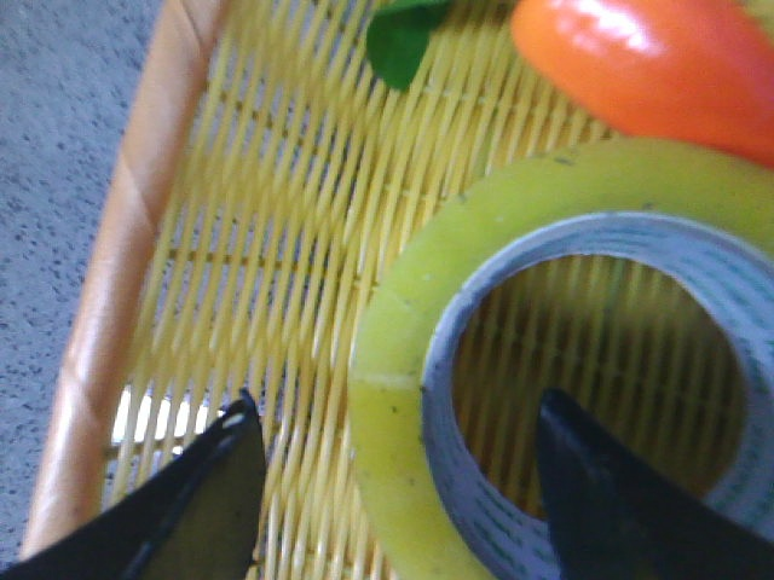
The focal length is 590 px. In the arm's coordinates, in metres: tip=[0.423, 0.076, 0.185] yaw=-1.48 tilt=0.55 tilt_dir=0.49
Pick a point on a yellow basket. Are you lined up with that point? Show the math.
Yellow basket: pixel (278, 175)
Where the gripper would land: (405, 431)
Offset right in the picture ≈ -0.039 m
Offset up in the picture ≈ 0.068 m
Picture right, in the arm's axes = (cos(yaw), sin(yaw)) = (cos(-1.48), sin(-1.48)) = (0.091, -0.996)
Picture up, in the arm's axes = (-sin(yaw), cos(yaw)) = (0.996, 0.091)
Move = offset right × picture right + offset up × picture up = -0.039 × (0.091, -0.996) + 0.068 × (0.996, 0.091) = (0.064, 0.045) m
Goal = tip + move = (0.423, 0.076) + (0.064, 0.045) = (0.487, 0.121) m
Distance to move = √(0.064² + 0.045²) = 0.078 m
Lined up (within 0.02 m)? 0.078 ≥ 0.02, so no
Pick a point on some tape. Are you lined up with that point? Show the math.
Tape: pixel (686, 210)
Where the gripper would land: (405, 431)
Offset right in the picture ≈ 0.060 m
Offset up in the picture ≈ 0.045 m
Picture right, in the arm's axes = (cos(yaw), sin(yaw)) = (cos(-1.48), sin(-1.48)) = (0.091, -0.996)
Picture up, in the arm's axes = (-sin(yaw), cos(yaw)) = (0.996, 0.091)
Move = offset right × picture right + offset up × picture up = 0.060 × (0.091, -0.996) + 0.045 × (0.996, 0.091) = (0.050, -0.056) m
Goal = tip + move = (0.423, 0.076) + (0.050, -0.056) = (0.473, 0.020) m
Distance to move = √(0.050² + (-0.056)²) = 0.075 m
Lined up (within 0.02 m)? 0.075 ≥ 0.02, so no
